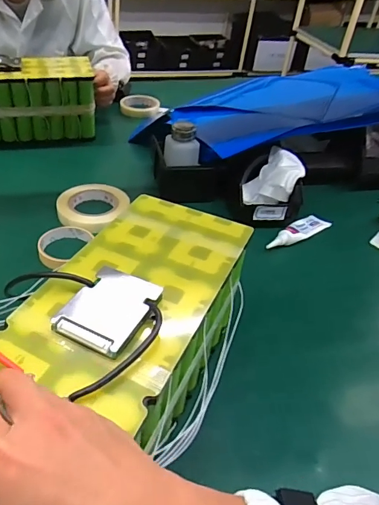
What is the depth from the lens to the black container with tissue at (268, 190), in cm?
71.5
